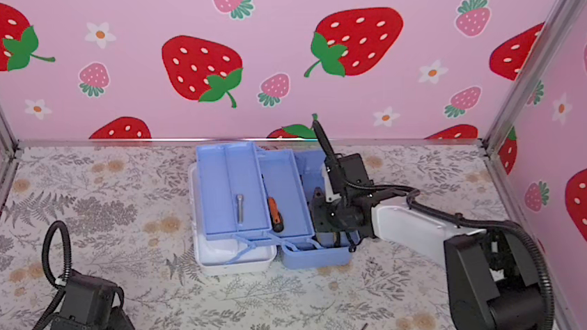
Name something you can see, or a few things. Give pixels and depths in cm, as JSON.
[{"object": "orange screwdriver long", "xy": [275, 211], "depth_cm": 100.0}]
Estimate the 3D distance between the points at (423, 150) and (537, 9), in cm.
37.3
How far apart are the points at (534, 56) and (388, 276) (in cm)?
56.5
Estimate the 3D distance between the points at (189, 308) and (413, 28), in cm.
72.8
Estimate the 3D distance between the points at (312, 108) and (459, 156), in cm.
37.1
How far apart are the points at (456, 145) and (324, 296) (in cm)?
57.3
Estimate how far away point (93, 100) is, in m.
1.19
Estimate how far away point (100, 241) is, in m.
1.07
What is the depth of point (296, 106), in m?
1.20
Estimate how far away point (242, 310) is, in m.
0.97
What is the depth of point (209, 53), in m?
1.09
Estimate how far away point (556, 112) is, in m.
1.04
